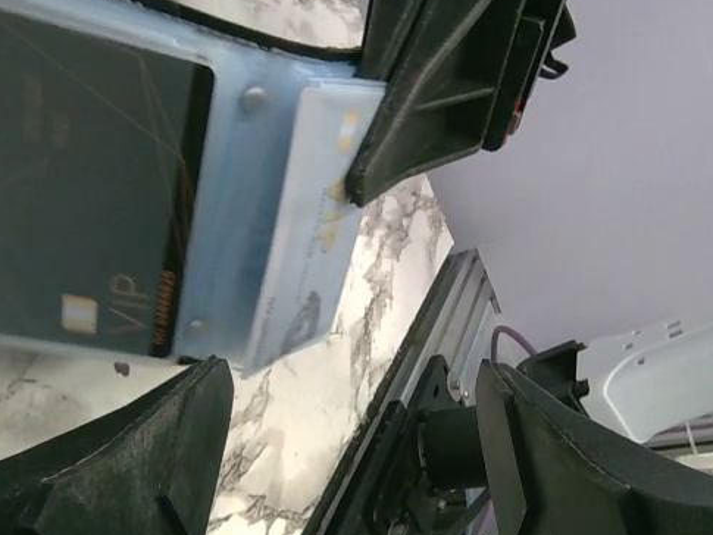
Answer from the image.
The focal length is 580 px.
Seen from the camera, the surface at (31, 222) lies at a depth of 0.15 metres.
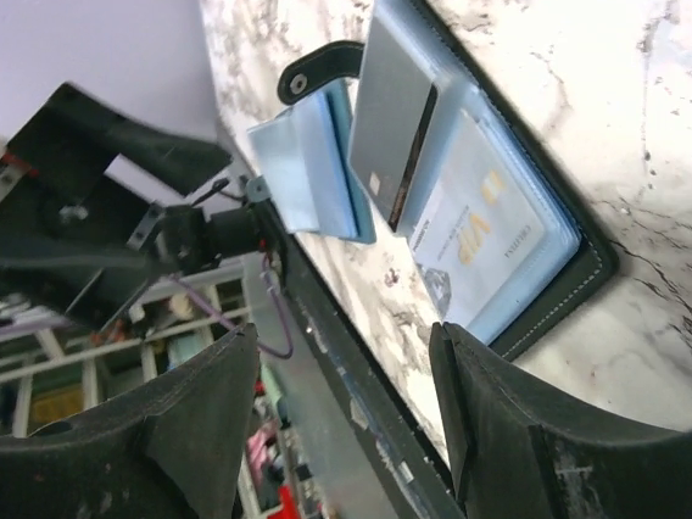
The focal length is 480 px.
Seen from the camera, the surface at (318, 255) lies at a depth of 0.44 metres.
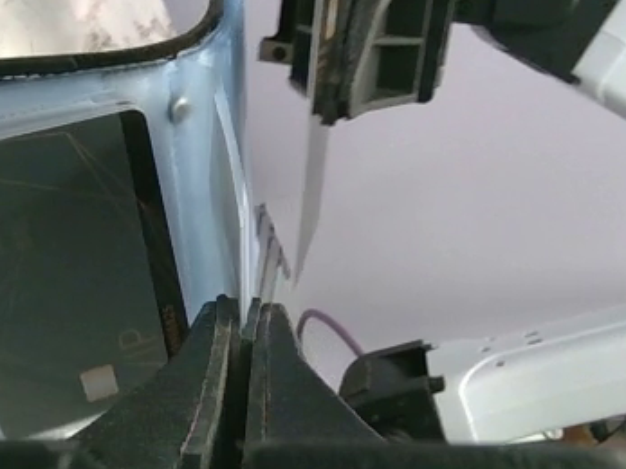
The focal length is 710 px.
Seen from the camera, the surface at (116, 257) lies at a depth of 0.17 metres.
